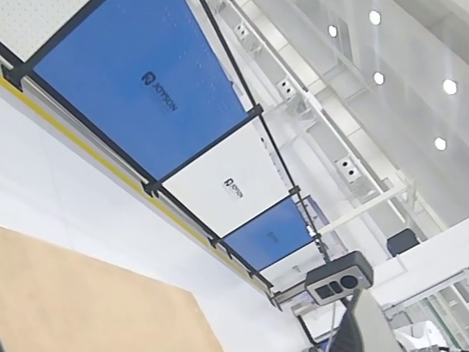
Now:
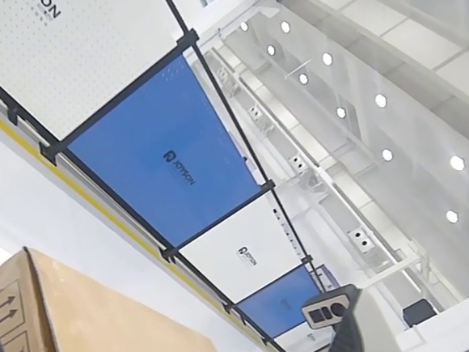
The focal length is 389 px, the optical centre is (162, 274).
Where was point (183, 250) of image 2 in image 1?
[166, 183]
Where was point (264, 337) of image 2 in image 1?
[250, 271]
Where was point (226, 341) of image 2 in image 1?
[211, 280]
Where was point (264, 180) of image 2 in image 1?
[251, 105]
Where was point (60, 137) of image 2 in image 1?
[24, 57]
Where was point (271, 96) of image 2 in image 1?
[258, 13]
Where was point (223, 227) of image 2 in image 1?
[208, 158]
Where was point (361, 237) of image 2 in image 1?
[348, 166]
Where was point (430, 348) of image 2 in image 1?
[411, 276]
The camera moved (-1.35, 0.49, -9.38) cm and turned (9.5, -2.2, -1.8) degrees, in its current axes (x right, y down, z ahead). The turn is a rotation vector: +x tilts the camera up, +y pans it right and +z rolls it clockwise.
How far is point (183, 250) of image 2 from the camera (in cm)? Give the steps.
Same point in image 1: (166, 183)
Lens distortion: small
Corrected for the turn = (166, 183) rotated by (-9.5, 2.2, 1.8) degrees = (182, 249)
Shift in x = 182 - 183 = -1 px, too small to triangulate
Depth by eye ≈ 357.2 cm
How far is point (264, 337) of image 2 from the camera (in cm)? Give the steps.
Same point in image 1: (250, 271)
Lens distortion: small
Corrected for the turn = (250, 271) rotated by (-9.5, 2.2, 1.8) degrees = (266, 339)
Shift in x = 266 - 264 = 2 px, too small to triangulate
Depth by eye ≈ 505.8 cm
